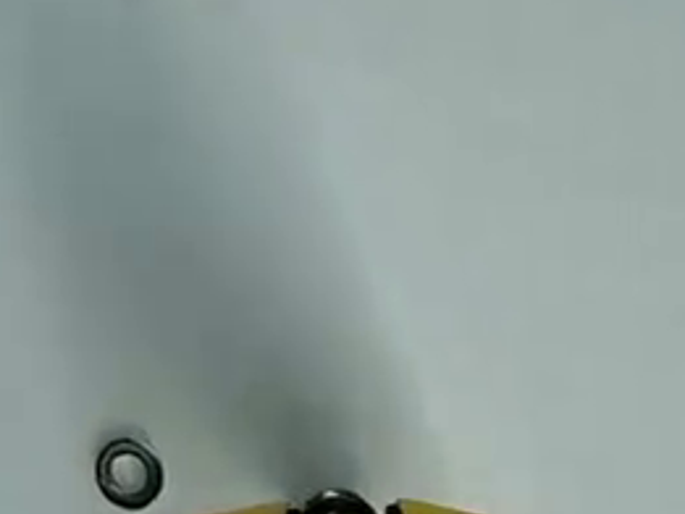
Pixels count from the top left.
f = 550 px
The actual distance between the table at 541,111 and the washer at 129,475 is close to 6.4 inches.
The actual distance between the spot at 182,365 and the spot at 539,32 is close to 6.1 inches.
From where the picture was taken, the table at 541,111 is about 6.4 inches away.
Along the camera's viewing axis, the washer at 129,475 is 5.2 inches out.
The z-distance from the camera to the spot at 182,365 is 5.5 inches.
The spot at 560,182 is at a depth of 6.2 inches.
Between the spot at 631,6 and the spot at 11,276, the nearer to the camera turns out to be the spot at 11,276.
The camera sees the spot at 539,32 at a depth of 6.8 inches.
